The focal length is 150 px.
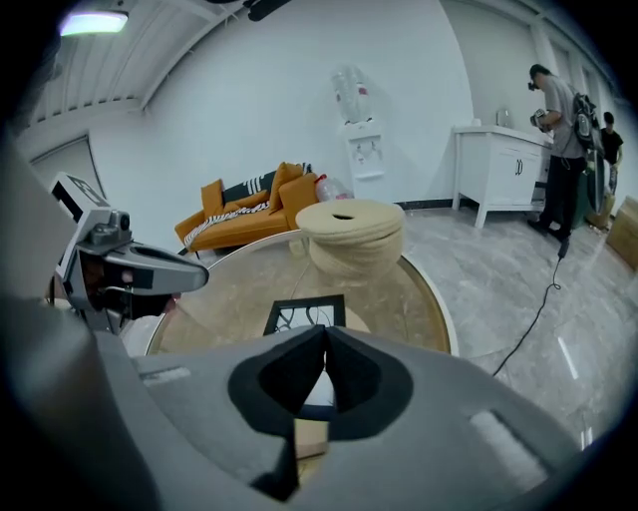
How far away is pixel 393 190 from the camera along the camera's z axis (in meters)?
1.434

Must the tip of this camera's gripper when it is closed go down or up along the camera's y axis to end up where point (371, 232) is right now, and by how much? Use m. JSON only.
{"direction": "up", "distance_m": 0.086}

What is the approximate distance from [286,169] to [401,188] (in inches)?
46.25

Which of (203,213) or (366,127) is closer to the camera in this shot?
(366,127)

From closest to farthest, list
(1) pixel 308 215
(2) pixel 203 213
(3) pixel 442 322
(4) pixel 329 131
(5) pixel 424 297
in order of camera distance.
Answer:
1. (3) pixel 442 322
2. (5) pixel 424 297
3. (1) pixel 308 215
4. (4) pixel 329 131
5. (2) pixel 203 213

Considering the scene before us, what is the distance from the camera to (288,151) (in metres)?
1.402

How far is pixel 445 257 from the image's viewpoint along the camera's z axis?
33.42 inches

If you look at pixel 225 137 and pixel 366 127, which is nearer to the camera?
pixel 366 127

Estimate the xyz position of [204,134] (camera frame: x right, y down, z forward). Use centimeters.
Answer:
(-148.9, -156.6, 135.3)

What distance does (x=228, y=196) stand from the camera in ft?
5.836

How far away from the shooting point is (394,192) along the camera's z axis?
1.442m

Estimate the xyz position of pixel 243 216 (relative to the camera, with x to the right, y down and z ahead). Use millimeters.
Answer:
(-722, -371, 1317)

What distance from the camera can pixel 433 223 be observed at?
120.4cm

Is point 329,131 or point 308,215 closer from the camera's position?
point 308,215

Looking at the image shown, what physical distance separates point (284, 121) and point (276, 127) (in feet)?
0.349

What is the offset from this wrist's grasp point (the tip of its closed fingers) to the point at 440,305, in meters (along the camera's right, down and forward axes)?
(0.172, 0.017, 0.064)

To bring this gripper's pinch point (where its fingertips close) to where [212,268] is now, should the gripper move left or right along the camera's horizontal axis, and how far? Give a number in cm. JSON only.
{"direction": "left", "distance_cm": 33.7}

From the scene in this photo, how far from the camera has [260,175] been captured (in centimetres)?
161.4

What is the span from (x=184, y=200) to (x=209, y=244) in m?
1.492

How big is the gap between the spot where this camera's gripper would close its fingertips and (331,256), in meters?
0.161

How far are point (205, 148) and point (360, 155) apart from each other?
6.484ft

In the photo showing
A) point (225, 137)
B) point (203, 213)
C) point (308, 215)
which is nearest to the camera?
point (308, 215)

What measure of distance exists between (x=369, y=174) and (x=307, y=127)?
31.53 inches

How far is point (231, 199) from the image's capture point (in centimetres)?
177.4

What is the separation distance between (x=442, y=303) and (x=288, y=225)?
3.467 feet

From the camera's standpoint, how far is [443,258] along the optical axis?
847 millimetres

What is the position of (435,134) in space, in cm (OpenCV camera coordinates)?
(109.5, -115.4, 99.8)
